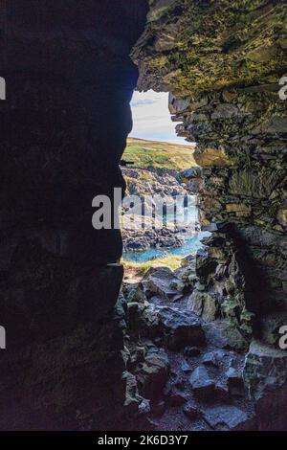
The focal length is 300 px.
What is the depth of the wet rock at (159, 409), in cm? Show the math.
Edge pixels: (158, 401), (158, 416)
Physical size ≈ 26.9 cm
Size in pixels = 416 - 401 = 15 px
Distance = focal length * physical size / size in pixels = 300 * 26.9 / 15 = 538.0 cm
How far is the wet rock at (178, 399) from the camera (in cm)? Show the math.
Edge pixels: (168, 399), (187, 399)
Physical size ≈ 36.4 cm
Size in pixels = 187 - 168 = 19 px
Distance = focal length * physical size / size in pixels = 300 * 36.4 / 19 = 574.7 cm
